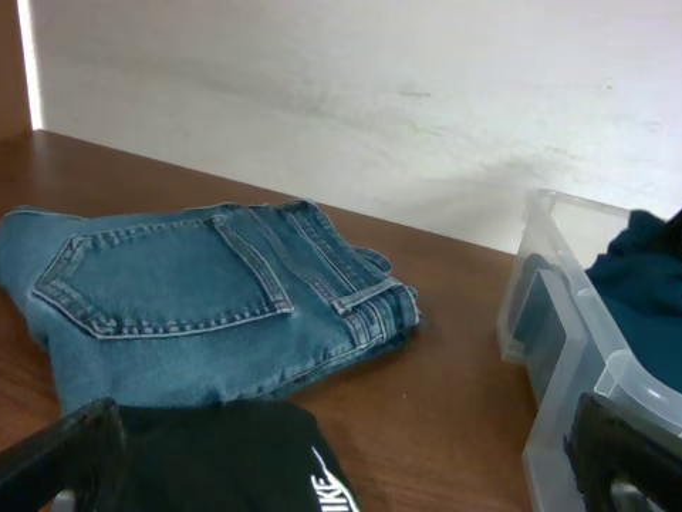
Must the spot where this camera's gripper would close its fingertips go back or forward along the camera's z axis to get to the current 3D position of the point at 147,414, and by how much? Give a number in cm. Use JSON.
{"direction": "forward", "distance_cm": 15.0}

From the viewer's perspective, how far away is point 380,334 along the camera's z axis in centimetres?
34.7

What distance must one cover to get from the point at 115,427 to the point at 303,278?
0.914 feet

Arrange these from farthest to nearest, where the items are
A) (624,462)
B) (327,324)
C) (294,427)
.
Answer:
(327,324) → (294,427) → (624,462)

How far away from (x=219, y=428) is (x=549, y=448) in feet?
0.685

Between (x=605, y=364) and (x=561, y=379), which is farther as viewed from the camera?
(x=561, y=379)

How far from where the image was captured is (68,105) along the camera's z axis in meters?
0.667

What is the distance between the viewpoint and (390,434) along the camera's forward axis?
0.316 metres

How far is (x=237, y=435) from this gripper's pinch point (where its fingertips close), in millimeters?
166

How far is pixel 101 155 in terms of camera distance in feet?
2.122

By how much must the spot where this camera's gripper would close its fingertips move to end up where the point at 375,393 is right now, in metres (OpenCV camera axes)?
(0.025, 0.070, 0.252)

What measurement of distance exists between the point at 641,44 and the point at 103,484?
0.607 metres

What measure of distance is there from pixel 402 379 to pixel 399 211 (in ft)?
1.014

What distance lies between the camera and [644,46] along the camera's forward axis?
1.592 feet

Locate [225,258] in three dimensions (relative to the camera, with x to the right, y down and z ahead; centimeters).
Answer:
(-9.1, 0.2, 36.6)

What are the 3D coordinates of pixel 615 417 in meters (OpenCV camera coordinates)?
(0.048, 0.028, 0.079)

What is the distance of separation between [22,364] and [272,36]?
446 millimetres

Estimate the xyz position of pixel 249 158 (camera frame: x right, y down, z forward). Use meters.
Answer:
(-0.127, -0.135, 0.644)

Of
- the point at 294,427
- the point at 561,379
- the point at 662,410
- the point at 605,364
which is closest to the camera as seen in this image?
the point at 662,410

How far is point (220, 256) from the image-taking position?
1.202 ft

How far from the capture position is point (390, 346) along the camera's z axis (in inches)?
14.59

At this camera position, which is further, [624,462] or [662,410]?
[662,410]

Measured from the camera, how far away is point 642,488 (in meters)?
0.072

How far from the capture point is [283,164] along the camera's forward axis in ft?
2.089

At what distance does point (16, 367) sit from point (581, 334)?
1.166 ft

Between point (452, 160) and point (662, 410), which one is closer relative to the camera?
point (662, 410)

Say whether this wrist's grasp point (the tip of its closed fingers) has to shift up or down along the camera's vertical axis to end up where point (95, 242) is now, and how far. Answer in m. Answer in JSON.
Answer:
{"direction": "up", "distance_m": 0.044}
